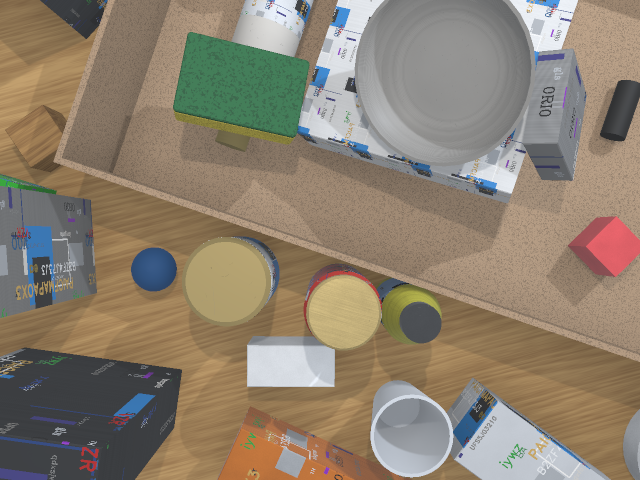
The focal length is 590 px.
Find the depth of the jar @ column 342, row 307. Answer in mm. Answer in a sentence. The jar @ column 342, row 307 is at a depth of 449 millimeters.
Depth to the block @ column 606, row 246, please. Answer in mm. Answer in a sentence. The block @ column 606, row 246 appears at a camera distance of 552 millimeters.
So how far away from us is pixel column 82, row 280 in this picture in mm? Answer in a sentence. Pixel column 82, row 280 is at a depth of 561 millimeters.
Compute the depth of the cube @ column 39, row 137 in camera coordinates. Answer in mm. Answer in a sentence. The distance between the lens and the cube @ column 39, row 137 is 552 millimeters.
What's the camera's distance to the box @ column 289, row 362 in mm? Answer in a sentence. The image puts the box @ column 289, row 362 at a depth of 546 millimeters.
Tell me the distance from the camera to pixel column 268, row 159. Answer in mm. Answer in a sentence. The range from the camera to pixel column 268, row 159 is 591 millimeters.
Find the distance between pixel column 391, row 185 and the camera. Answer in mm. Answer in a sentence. The distance between the camera and pixel column 391, row 185 comes out to 592 millimeters.
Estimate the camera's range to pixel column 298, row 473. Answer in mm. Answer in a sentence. The z-distance from the camera to pixel column 298, row 473 is 527 millimeters.
